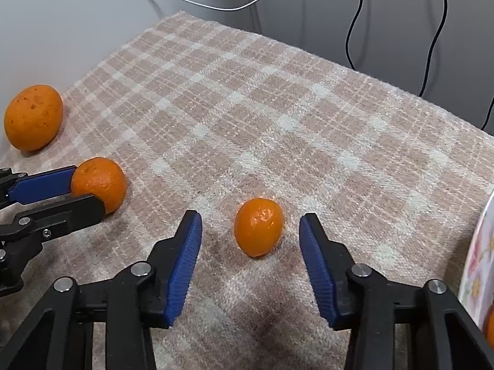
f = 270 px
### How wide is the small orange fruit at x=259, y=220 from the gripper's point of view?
Maybe 2.3 centimeters.

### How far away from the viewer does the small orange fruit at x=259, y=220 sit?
Depth: 12.1 centimeters.

